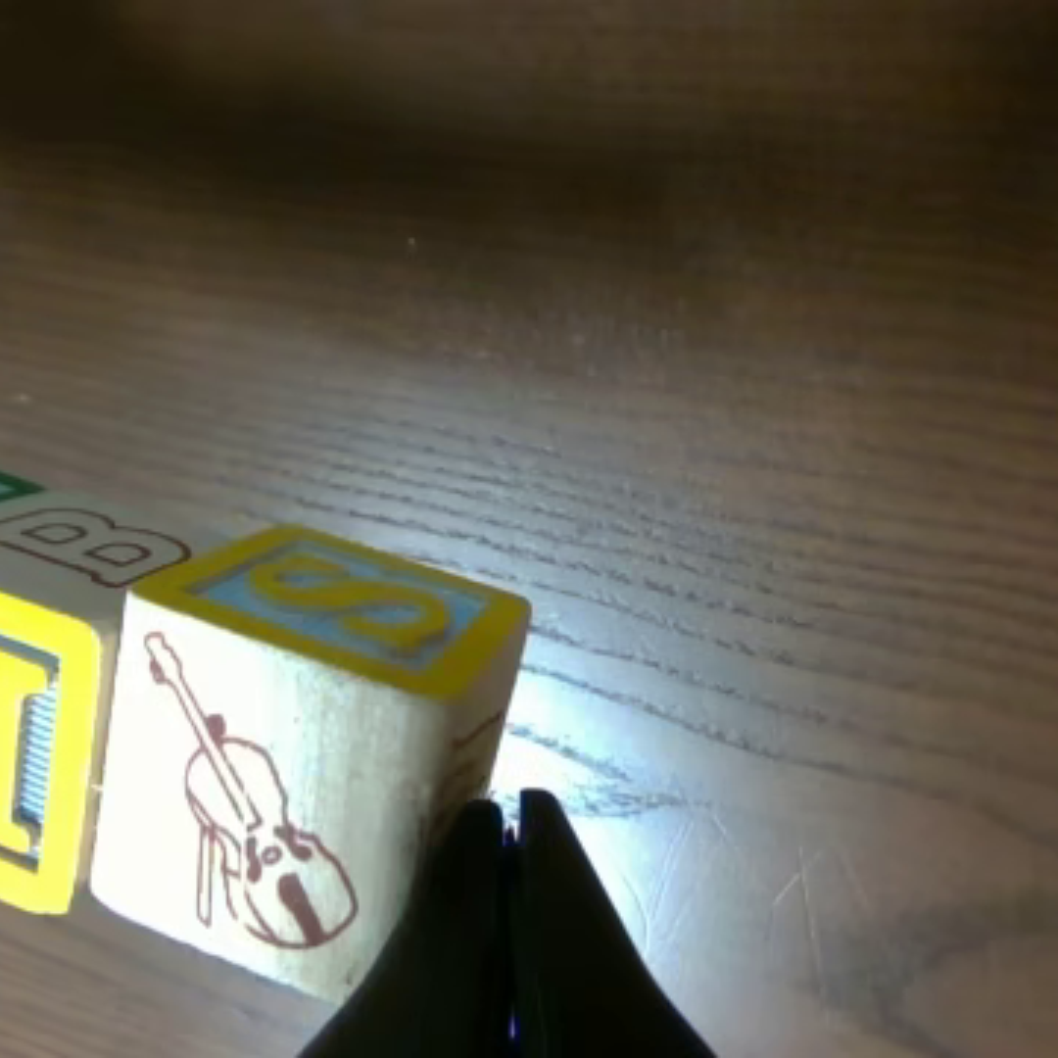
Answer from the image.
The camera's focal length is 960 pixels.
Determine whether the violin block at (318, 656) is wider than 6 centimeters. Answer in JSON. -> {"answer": false}
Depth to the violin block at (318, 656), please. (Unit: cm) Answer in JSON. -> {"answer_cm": 8.1}
